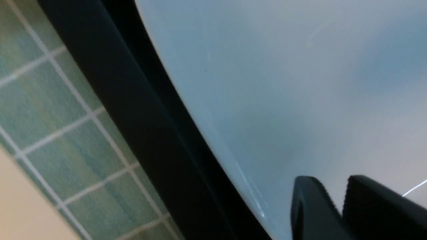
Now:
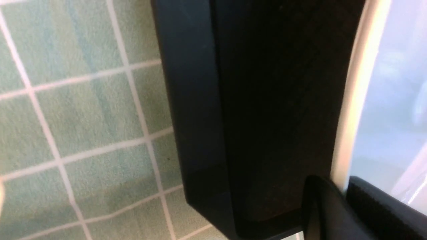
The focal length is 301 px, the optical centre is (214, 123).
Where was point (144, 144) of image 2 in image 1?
[163, 224]
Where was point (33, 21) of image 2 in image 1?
[50, 158]
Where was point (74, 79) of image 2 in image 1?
[91, 189]
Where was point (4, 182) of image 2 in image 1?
out of view
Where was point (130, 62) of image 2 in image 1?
[130, 163]
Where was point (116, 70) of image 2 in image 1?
[121, 173]
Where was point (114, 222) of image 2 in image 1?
out of view
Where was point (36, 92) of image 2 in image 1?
[67, 207]
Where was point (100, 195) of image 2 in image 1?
out of view
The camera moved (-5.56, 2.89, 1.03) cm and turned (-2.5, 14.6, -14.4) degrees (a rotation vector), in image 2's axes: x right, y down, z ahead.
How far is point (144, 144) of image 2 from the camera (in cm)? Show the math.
Same point in image 1: (163, 224)
Lens distortion: small
Without the rotation = (163, 224) rotated by (2.5, -14.6, 14.4) degrees = (56, 191)
Parallax in x = 56 − 144 = -88 px
Pixels from centre = 56 − 214 = -158 px
Depth = (focal length × move right − pixels from centre × move ahead) / parallax = (301 × (-5.56) − (-158) × 1.03) / (-88) = (-1673.56 − (-162.74)) / (-88) = -1510.82 / (-88) = 17.2 cm
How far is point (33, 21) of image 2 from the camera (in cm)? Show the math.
Same point in image 1: (50, 158)
Lens distortion: small
Without the rotation = (50, 158) rotated by (2.5, -14.6, 14.4) degrees = (-70, 89)
Parallax in x = -70 − 33 = -103 px
Pixels from centre = -70 − 214 = -284 px
Depth = (focal length × move right − pixels from centre × move ahead) / parallax = (301 × (-5.56) − (-284) × 1.03) / (-103) = (-1673.56 − (-292.52)) / (-103) = -1381.04 / (-103) = 13.4 cm
